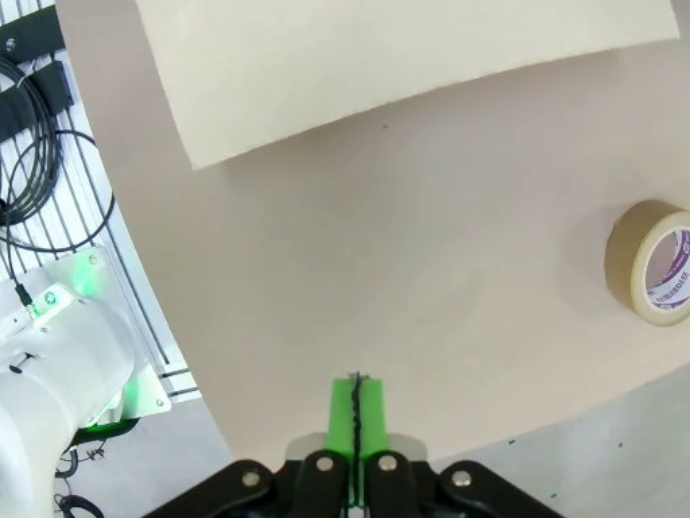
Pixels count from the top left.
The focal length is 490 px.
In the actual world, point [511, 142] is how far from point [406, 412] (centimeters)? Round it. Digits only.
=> 27
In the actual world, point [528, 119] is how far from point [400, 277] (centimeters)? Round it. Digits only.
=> 17
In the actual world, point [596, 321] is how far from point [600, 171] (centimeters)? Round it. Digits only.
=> 15
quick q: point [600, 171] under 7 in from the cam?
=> No.
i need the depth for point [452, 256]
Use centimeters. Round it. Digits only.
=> 40
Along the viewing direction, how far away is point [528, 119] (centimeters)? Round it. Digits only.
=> 37
